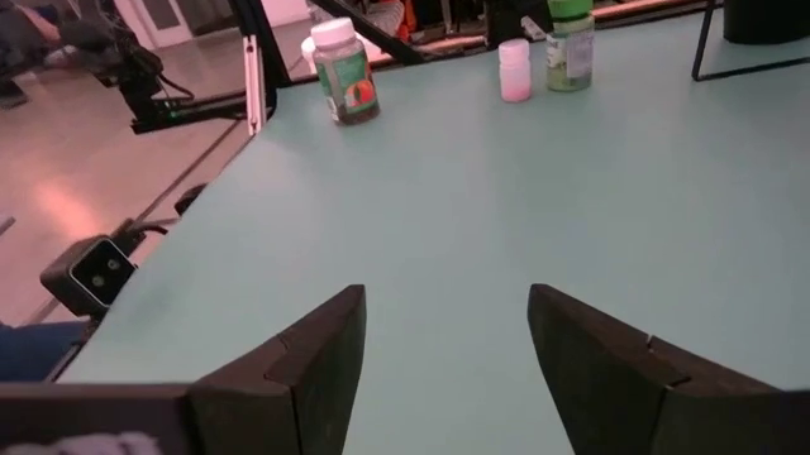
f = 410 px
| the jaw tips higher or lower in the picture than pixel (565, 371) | higher |
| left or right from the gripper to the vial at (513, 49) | right |
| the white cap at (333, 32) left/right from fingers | 9.5 cm to the left |
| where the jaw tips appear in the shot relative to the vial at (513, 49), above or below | below |
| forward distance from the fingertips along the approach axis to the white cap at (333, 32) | 42.0 cm |
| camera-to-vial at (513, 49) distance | 43.9 cm |
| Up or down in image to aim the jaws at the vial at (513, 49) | up |
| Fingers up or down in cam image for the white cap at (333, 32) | up |
